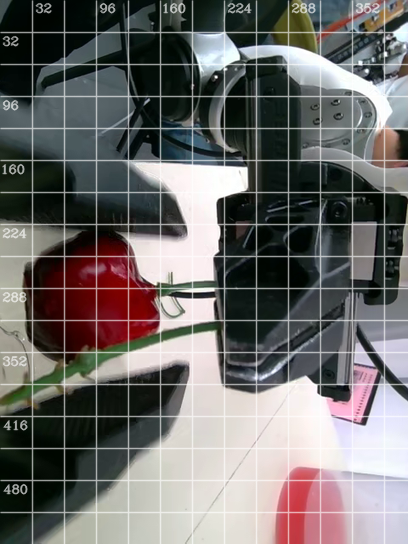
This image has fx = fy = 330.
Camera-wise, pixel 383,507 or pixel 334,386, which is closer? Pixel 334,386, I think.
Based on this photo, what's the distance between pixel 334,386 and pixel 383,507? Around 40.6 centimeters, point to point.
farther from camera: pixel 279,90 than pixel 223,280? Yes
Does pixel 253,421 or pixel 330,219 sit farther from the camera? My answer is pixel 253,421.
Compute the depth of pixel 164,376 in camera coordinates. 8.3 centimeters, roughly.
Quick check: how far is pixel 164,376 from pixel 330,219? approx 6.5 centimeters
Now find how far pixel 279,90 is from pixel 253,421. My estimate is 44.8 centimeters.
